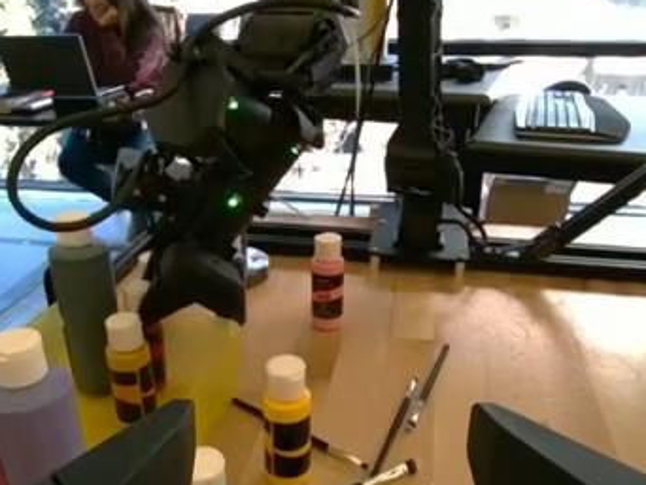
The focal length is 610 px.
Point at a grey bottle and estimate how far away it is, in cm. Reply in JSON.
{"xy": [82, 265], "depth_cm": 49.1}
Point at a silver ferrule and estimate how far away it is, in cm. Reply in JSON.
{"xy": [395, 474], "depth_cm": 45.6}
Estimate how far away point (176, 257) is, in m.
0.446
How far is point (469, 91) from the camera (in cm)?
114.2
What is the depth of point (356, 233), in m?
0.851
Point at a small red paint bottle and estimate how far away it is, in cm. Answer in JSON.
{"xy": [329, 242], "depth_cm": 61.5}
